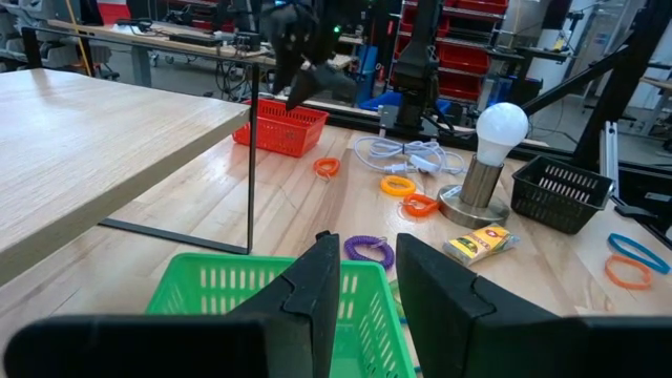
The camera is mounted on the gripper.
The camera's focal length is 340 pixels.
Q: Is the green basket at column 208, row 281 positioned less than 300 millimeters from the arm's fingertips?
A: Yep
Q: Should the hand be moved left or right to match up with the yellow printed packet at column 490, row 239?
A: right
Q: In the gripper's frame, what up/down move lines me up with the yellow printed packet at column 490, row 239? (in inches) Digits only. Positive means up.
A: -5.1
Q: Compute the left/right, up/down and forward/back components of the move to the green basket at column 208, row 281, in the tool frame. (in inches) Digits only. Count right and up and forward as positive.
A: -4.2, -3.7, 4.6
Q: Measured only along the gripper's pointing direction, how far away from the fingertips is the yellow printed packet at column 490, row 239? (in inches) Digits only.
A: 9.9
